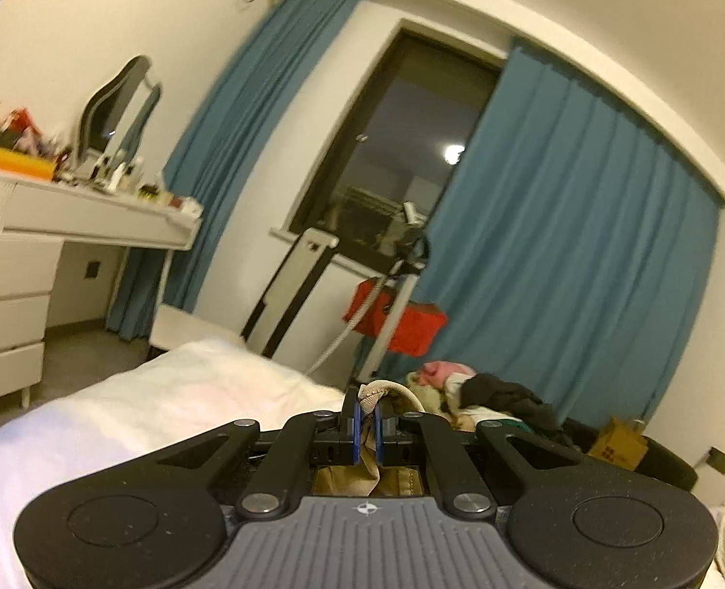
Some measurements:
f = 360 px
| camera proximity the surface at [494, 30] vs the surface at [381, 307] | The surface at [381, 307] |
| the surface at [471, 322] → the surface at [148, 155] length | 179 centimeters |
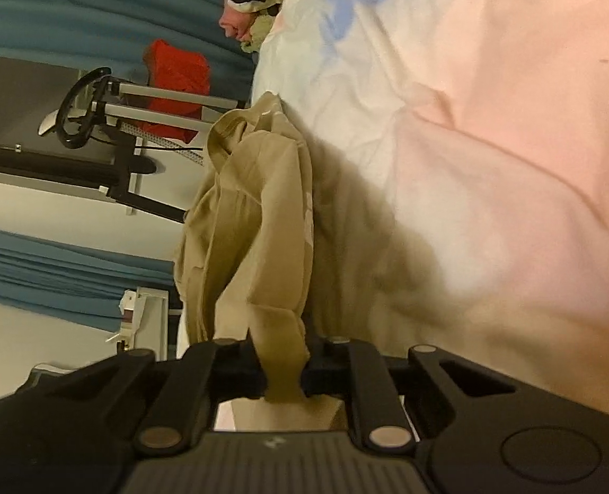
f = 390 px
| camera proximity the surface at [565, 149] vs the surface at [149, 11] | The surface at [565, 149] |
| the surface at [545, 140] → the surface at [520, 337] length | 7 centimeters |
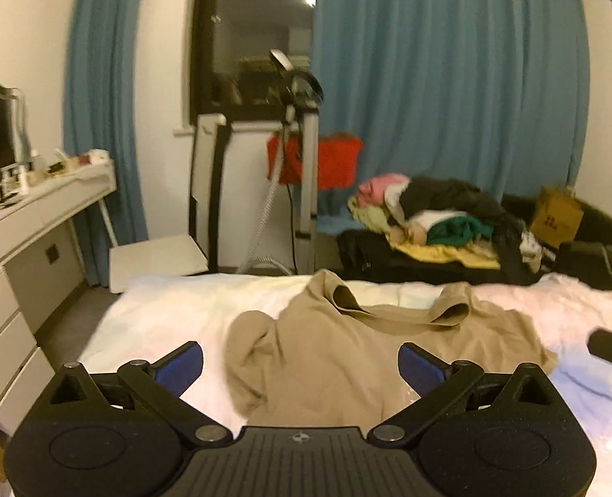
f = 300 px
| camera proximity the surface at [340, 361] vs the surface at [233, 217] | The surface at [340, 361] |
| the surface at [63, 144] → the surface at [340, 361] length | 180 centimeters |
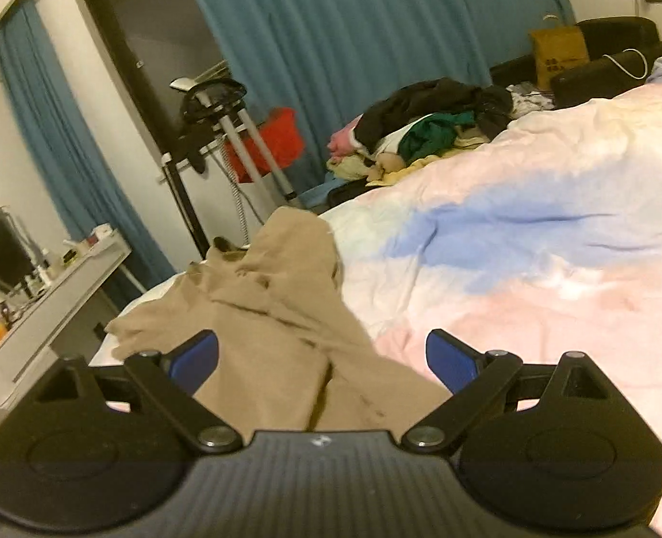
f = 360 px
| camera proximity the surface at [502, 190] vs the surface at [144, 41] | The surface at [502, 190] |
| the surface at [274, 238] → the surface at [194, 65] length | 156 centimeters |
